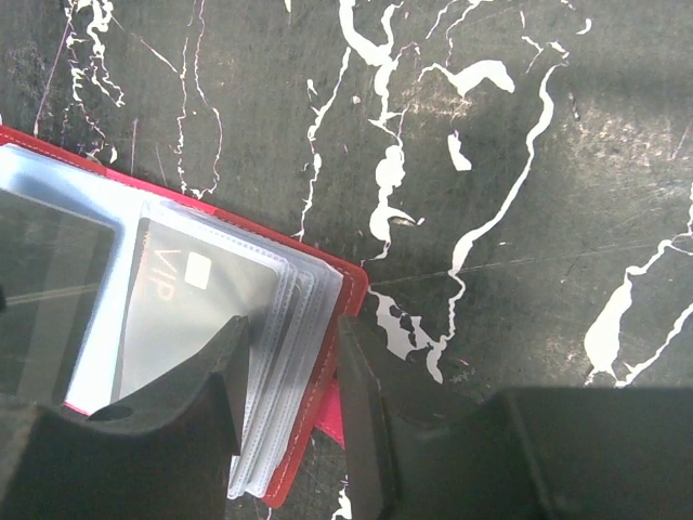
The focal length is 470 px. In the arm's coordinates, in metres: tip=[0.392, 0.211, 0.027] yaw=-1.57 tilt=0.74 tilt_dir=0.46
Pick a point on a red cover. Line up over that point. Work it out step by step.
Red cover: pixel (1, 135)
Going straight down, the gripper lands at: (276, 320)
Offset right in the image ≈ -0.129 m
Offset up in the image ≈ 0.060 m
Image right, in the arm's axes = (cos(yaw), sin(yaw)) = (cos(-1.57), sin(-1.57)) = (0.001, -1.000)
Image up, in the arm's axes = (-sin(yaw), cos(yaw)) = (1.000, 0.001)
Move = offset right * image right + offset up * image up = -0.129 * (0.001, -1.000) + 0.060 * (1.000, 0.001) = (0.060, 0.129) m
Target = tip + move = (0.392, 0.211) + (0.060, 0.129) = (0.452, 0.340) m
Length of the move = sqrt(0.060^2 + 0.129^2) = 0.142 m
Lined up before the move (within 0.02 m)? 0.142 >= 0.02, so no
